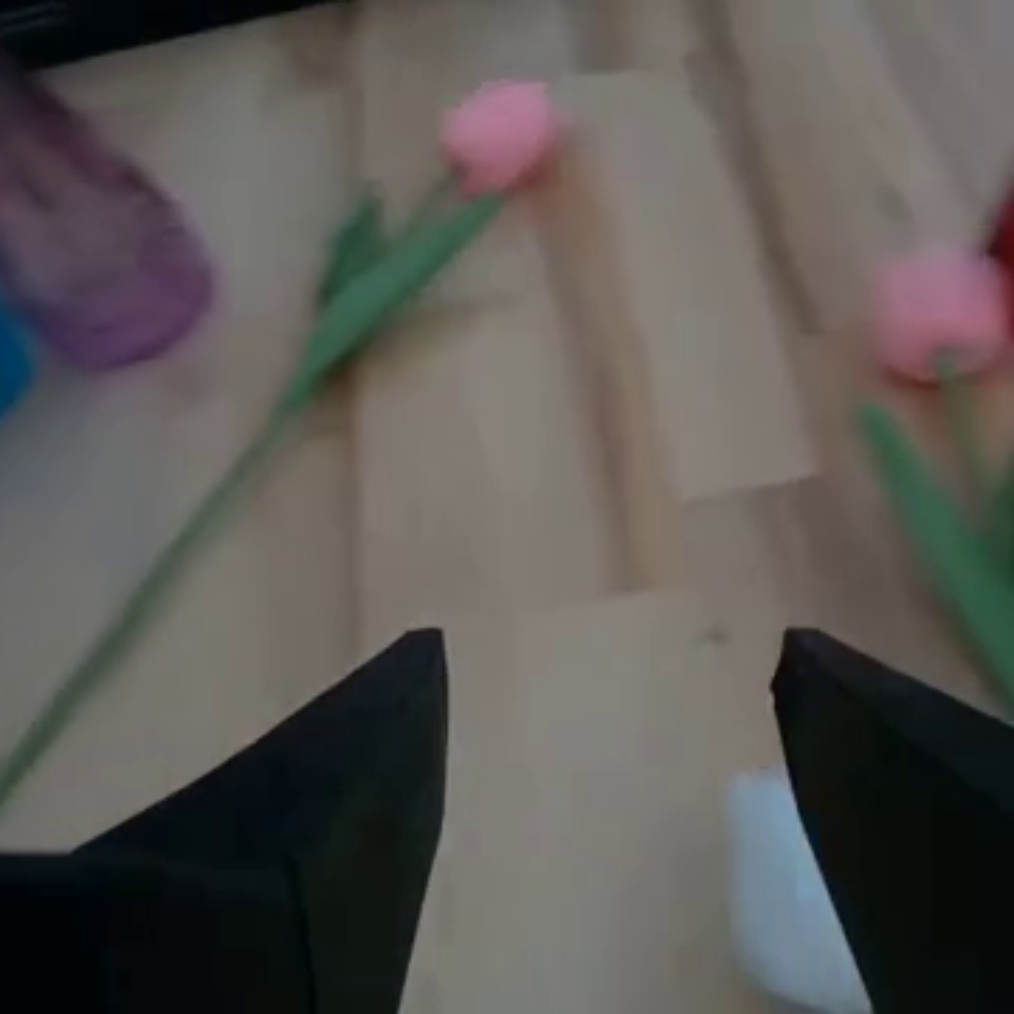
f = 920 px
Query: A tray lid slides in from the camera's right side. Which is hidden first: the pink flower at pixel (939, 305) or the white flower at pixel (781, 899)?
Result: the pink flower
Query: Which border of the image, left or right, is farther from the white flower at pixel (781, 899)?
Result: left
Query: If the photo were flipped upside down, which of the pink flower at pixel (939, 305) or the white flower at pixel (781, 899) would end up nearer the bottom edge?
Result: the pink flower
